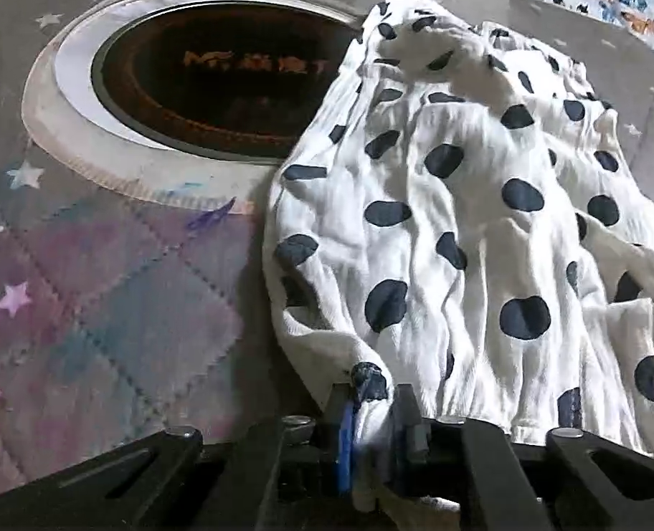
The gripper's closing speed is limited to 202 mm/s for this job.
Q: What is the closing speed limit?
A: 202 mm/s
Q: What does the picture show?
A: A black gripper at the edge of a white cloth with dark polka dots, on a star-patterned surface.
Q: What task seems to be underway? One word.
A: Folding
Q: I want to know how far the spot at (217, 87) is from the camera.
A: about 32.8 centimetres
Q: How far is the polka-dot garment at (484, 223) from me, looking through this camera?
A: about 21.6 centimetres
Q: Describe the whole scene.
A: A white cloth with dark polka dots lies bunched up at the black gripper jaws. It rests on a greyish, quilted-looking surface with small stars and pink and blue patches. A dark oval with a pale border is at the upper left.
